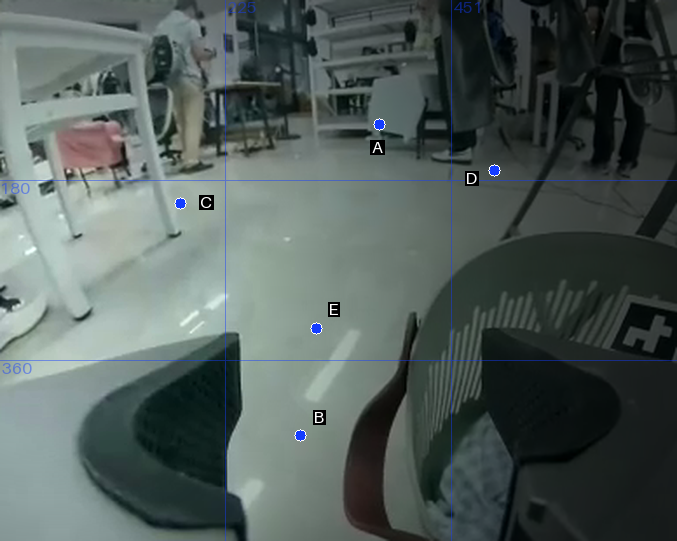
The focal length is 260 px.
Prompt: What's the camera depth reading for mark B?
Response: 0.39 meters

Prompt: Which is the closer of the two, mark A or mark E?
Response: mark E

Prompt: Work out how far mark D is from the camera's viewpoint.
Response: 1.49 meters

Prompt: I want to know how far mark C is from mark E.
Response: 1.27 meters

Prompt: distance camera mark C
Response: 1.37 meters

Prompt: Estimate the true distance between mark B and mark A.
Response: 2.29 meters

